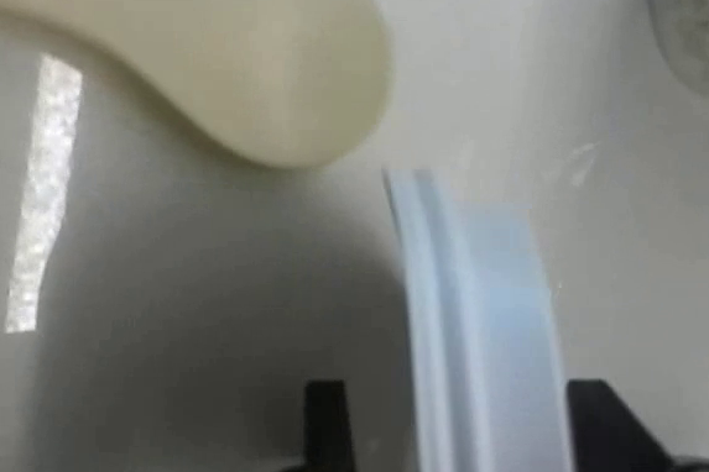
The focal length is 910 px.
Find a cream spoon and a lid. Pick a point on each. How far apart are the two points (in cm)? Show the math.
Cream spoon: pixel (275, 47), depth ≈ 14.8 cm
Lid: pixel (495, 392), depth ≈ 14.5 cm
Difference across the image ≈ 6.6 cm
Depth difference = 14.8 − 14.5 = 0.3 cm
Distance = √(difference across the image² + depth difference²) = √(6.6² + 0.3²) = 6.6 cm
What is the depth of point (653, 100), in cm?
21.8
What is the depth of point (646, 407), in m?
0.24
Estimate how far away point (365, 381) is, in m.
0.18
